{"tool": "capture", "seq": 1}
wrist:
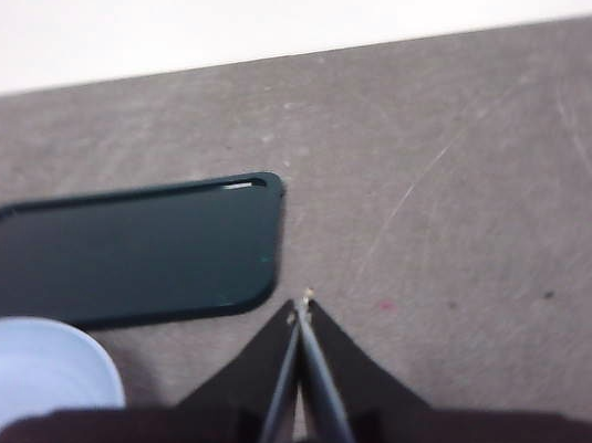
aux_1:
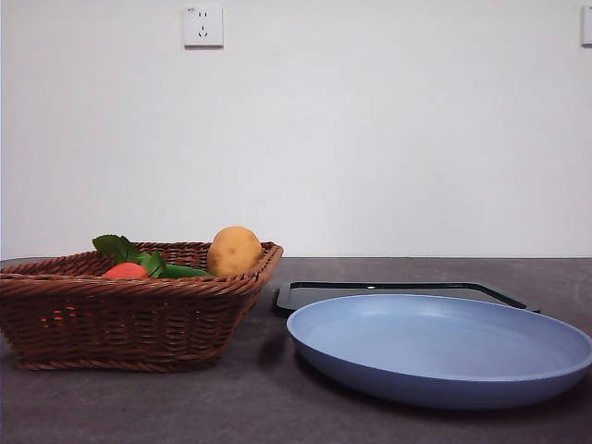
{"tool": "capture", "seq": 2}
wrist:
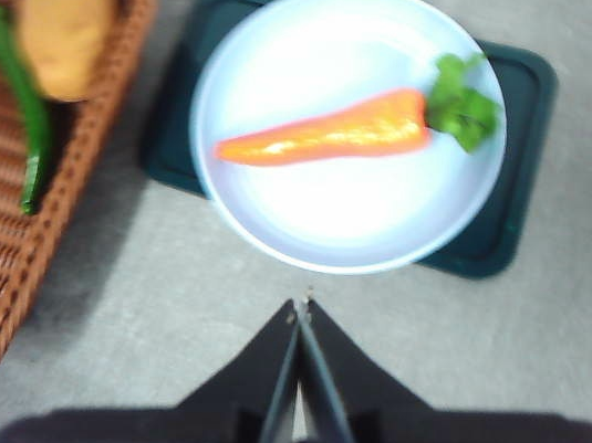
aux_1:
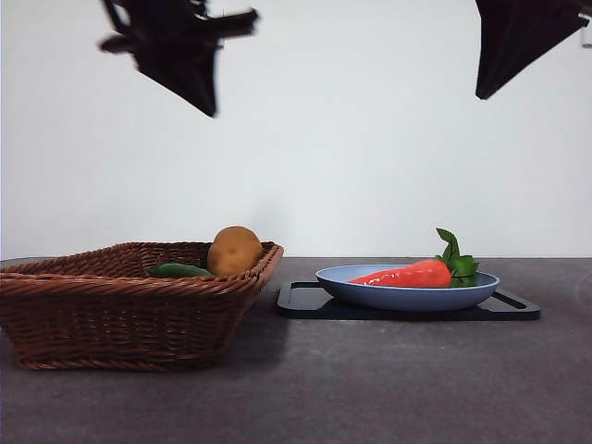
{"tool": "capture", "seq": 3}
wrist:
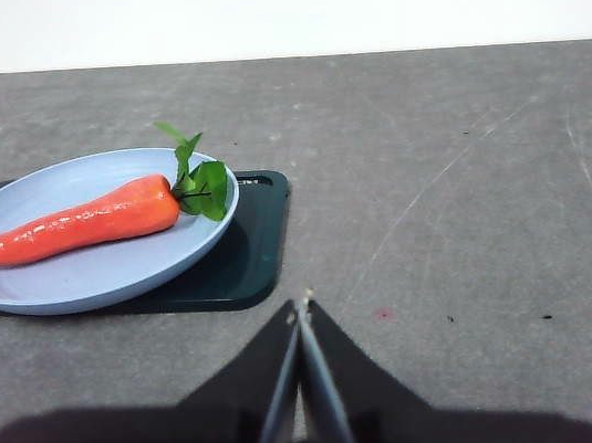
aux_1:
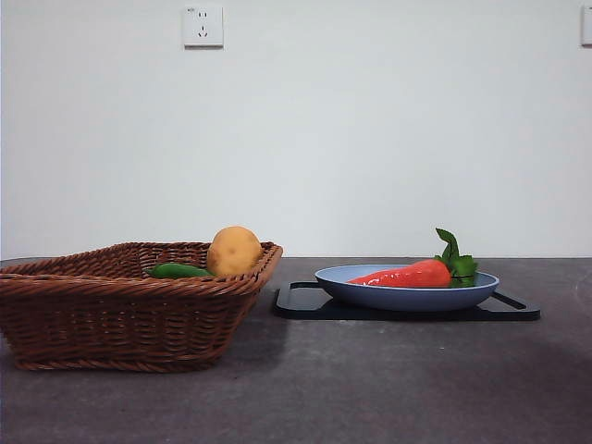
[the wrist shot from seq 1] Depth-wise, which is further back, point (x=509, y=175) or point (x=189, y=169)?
Point (x=189, y=169).
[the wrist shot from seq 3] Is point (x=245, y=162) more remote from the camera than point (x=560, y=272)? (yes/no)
Yes.
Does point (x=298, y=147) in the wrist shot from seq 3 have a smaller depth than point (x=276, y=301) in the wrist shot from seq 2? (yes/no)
No.
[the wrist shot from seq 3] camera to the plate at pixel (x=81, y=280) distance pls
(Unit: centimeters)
32.4 cm.
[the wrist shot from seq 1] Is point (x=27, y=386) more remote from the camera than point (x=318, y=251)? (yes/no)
No.
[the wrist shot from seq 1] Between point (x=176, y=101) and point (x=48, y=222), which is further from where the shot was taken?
Point (x=176, y=101).
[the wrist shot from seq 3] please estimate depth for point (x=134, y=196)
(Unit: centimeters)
34.1 cm.
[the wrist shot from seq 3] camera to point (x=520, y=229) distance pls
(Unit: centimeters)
34.2 cm.
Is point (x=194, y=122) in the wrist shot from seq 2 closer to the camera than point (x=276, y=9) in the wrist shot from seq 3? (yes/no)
Yes.
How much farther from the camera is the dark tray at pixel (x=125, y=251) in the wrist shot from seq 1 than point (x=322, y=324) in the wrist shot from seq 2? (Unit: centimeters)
25.1 cm.
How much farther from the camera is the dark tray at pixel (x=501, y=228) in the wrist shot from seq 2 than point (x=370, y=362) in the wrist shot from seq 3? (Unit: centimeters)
22.1 cm.
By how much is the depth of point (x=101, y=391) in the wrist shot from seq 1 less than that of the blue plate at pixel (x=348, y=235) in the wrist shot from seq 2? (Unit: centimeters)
6.9 cm.
